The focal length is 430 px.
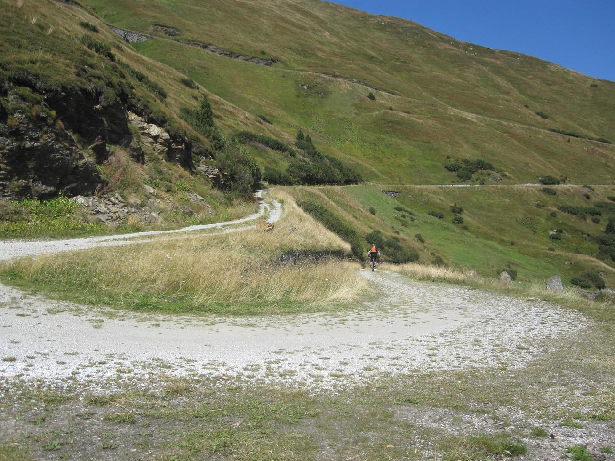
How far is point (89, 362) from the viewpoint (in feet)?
20.2

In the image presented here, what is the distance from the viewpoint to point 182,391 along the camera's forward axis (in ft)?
18.4

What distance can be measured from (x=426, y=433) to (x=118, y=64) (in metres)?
30.5

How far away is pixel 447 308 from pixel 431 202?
163ft

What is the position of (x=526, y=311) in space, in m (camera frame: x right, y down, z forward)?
(7.51, 2.78, 14.75)

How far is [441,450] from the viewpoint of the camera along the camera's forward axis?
4703 millimetres

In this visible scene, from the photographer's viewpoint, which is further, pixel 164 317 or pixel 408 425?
pixel 164 317

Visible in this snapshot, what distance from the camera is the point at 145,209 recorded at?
62.1 ft

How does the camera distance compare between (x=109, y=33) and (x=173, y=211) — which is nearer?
(x=173, y=211)

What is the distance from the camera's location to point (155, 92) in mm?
32344

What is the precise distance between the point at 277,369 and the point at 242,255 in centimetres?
804

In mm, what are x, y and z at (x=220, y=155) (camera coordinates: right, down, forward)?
(-5998, -5171, 29656)

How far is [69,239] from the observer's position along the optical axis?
14.3m

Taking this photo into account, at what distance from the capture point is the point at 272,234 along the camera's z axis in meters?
18.8

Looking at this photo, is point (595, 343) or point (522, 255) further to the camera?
point (522, 255)

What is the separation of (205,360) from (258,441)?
2.50 metres

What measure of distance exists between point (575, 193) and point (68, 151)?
261 feet

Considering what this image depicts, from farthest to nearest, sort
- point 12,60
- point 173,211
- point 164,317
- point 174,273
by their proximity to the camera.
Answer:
point 173,211 > point 12,60 > point 174,273 > point 164,317

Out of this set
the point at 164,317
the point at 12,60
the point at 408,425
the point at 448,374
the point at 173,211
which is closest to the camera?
the point at 408,425

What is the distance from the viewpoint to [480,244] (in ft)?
158

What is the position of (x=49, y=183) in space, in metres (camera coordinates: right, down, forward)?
(-9.66, -1.77, 16.12)

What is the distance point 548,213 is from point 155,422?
237 ft

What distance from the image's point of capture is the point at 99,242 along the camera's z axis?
544 inches
